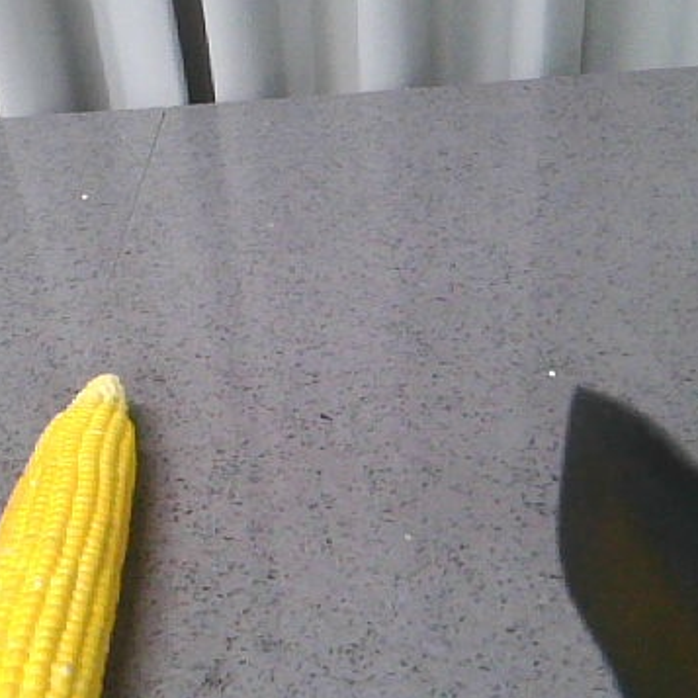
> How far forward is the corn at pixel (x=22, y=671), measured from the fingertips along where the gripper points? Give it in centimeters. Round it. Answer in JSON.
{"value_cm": 13}
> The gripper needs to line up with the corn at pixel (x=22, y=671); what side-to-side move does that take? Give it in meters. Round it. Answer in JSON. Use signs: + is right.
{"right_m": -0.07}
